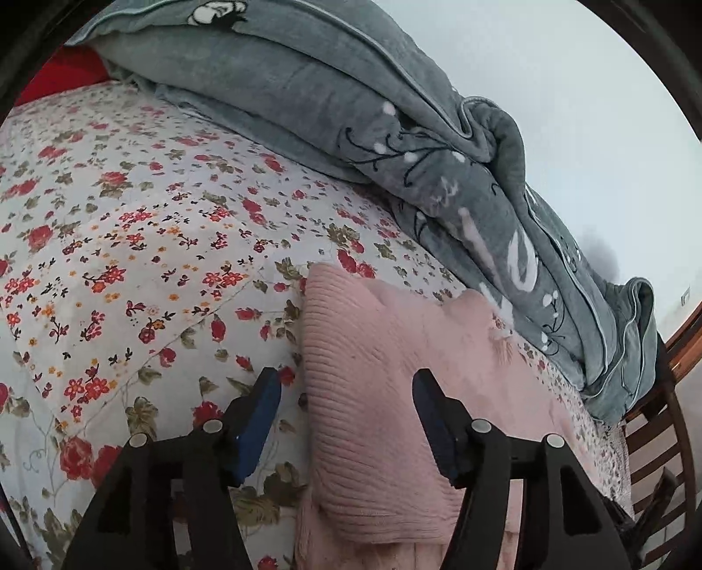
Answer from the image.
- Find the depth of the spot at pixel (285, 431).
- 106 mm.
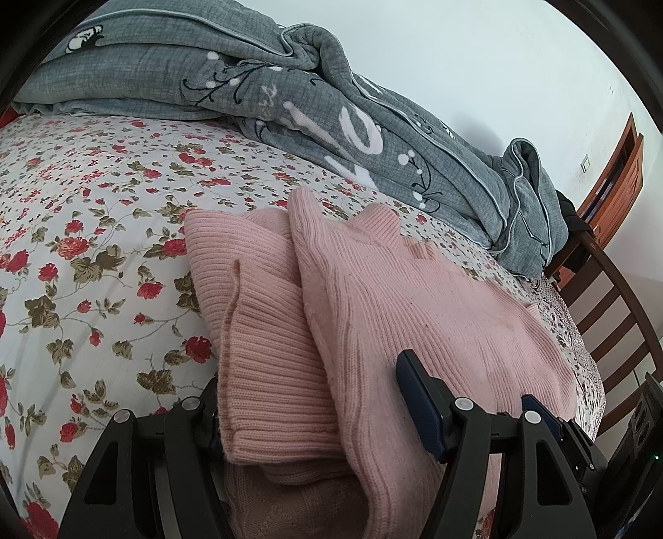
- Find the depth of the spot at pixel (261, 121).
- 329 mm.
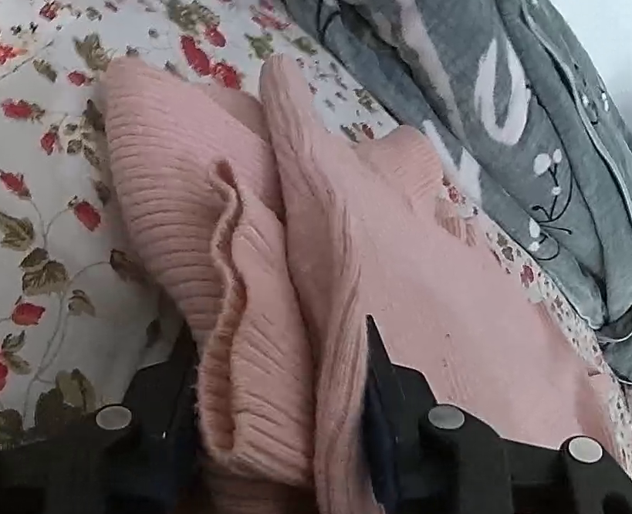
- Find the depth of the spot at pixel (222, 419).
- 87 mm.
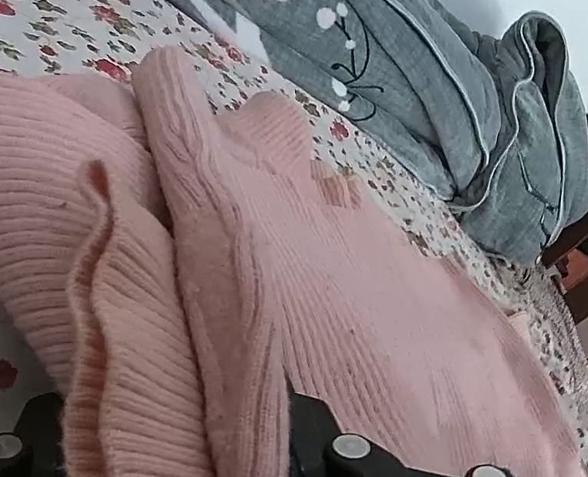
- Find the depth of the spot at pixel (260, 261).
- 101 mm.
